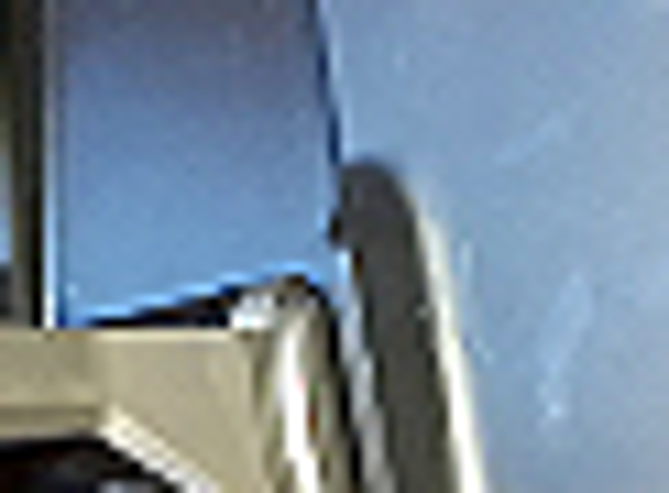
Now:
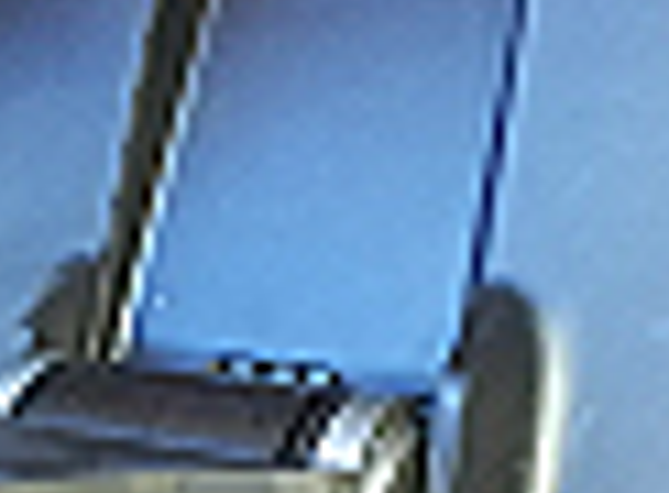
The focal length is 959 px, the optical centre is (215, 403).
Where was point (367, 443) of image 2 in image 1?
[272, 310]
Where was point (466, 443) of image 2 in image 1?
[364, 297]
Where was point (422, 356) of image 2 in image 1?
[315, 257]
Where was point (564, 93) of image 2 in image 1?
out of view
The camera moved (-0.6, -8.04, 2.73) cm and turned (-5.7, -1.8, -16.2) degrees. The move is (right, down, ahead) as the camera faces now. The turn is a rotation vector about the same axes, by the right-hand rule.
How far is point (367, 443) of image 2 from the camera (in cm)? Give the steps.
Same point in image 1: (272, 310)
Lens distortion: small
Without the rotation = (272, 310) rotated by (5.7, 1.8, 16.2) degrees = (341, 238)
Shift in y = 238 - 443 = -205 px
Pixels from centre = 238 - 403 = -165 px
Depth = (focal length · move down - pixels from centre · move ahead) / shift = (959 · (-8.04) - (-165) · 2.73) / (-205) = (-7710.36 - (-450.45)) / (-205) = -7259.91 / (-205) = 35.4 cm
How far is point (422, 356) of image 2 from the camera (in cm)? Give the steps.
Same point in image 1: (315, 257)
Lens distortion: small
Without the rotation = (315, 257) rotated by (5.7, 1.8, 16.2) degrees = (399, 197)
Shift in y = 197 - 356 = -159 px
Pixels from centre = 197 - 403 = -206 px
Depth = (focal length · move down - pixels from centre · move ahead) / shift = (959 · (-8.04) - (-206) · 2.73) / (-159) = (-7710.36 - (-562.38)) / (-159) = -7147.98 / (-159) = 45.0 cm
